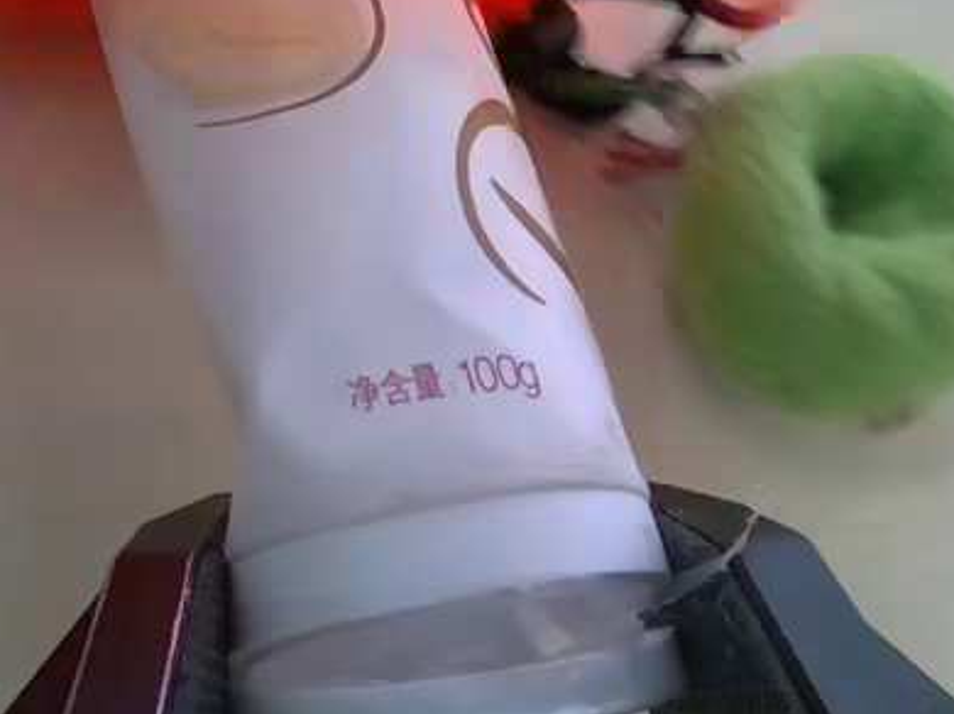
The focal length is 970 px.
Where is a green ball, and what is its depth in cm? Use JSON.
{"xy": [857, 270], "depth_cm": 12.7}
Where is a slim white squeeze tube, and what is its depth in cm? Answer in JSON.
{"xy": [451, 558], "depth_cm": 7.5}
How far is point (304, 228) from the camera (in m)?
0.089
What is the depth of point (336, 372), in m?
0.084
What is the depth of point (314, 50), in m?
0.095
